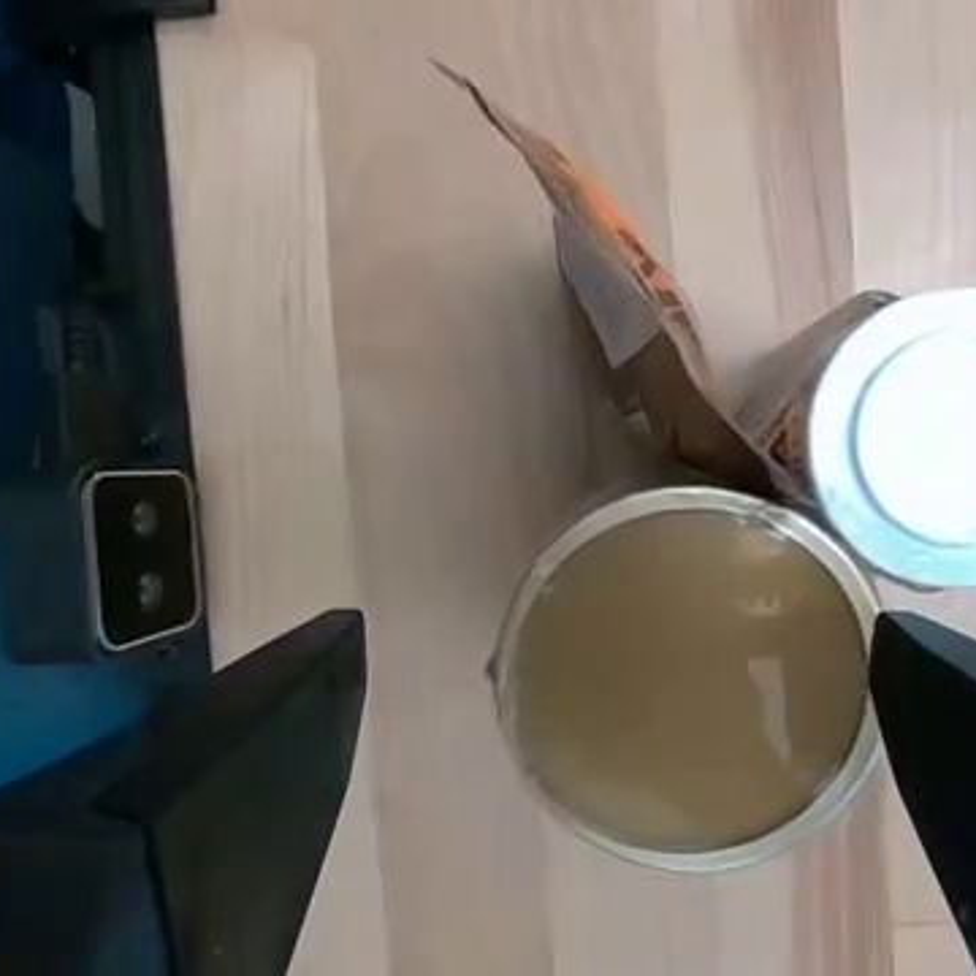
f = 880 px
Q1. To find the tan-topped jar seen at (681,673) in the image after spotting the white-lidded jar seen at (961,432), should I look right or left?
A1. Left

Q2. After img = np.flipud(img), which side of the tan-topped jar seen at (681,673) is the white-lidded jar seen at (961,432) on, right or left?
A2. Right

